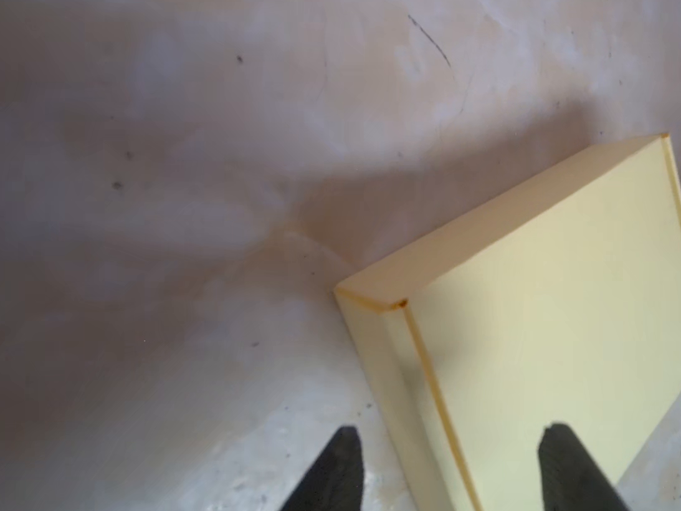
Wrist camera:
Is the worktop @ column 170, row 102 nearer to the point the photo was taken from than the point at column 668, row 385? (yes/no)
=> yes
